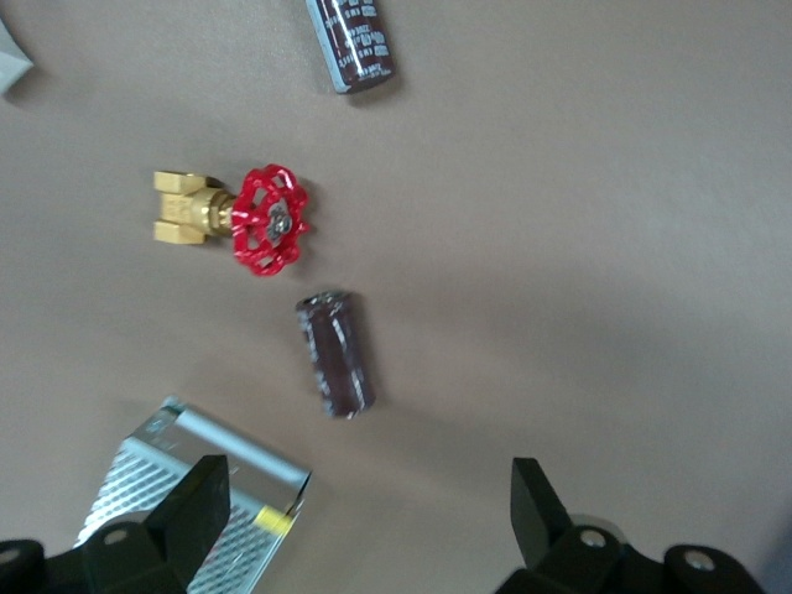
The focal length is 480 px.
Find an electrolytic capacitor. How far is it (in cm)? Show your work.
Pixel: (348, 25)
Edge pixels: (323, 49), (383, 29)
Size in the image = sqrt((383 - 323)**2 + (49 - 29)**2) = 63 px
True size ~ 2.7 cm
Depth = focal length * true size / size in the image = 480 * 2.7 / 63 = 20.6 cm
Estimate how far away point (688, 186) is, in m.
0.237
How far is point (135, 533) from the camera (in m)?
0.106
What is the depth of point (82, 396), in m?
0.286
